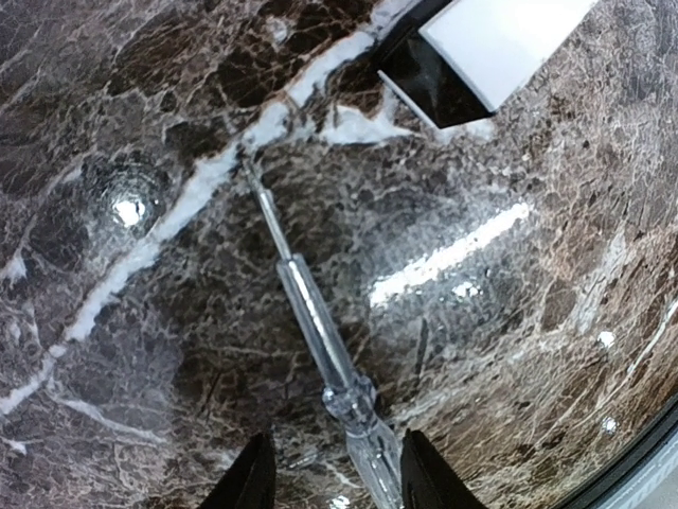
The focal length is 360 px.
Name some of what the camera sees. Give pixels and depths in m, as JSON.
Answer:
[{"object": "screwdriver", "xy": [313, 318], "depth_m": 0.086}]

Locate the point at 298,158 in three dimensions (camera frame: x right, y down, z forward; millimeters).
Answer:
(-7, -21, 78)

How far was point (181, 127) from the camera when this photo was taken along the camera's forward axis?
7.2 centimetres

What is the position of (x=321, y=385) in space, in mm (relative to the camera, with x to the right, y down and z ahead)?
(-2, 34, 92)

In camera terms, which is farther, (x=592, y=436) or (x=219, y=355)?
(x=592, y=436)

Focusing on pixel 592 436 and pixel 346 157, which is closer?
pixel 346 157

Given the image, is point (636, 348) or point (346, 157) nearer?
point (346, 157)

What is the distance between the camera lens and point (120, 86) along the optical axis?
0.067m

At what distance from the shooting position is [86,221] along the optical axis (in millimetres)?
73

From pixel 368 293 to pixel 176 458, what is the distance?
0.077m

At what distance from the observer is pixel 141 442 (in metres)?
0.089

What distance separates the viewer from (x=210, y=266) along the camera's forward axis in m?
0.080

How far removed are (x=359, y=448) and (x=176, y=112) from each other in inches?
4.05

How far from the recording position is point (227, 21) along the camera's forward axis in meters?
0.067

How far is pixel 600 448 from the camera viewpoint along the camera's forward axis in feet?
0.426

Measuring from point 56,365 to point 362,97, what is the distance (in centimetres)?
10.8

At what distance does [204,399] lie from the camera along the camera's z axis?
0.089 meters

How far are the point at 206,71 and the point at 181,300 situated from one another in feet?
0.174
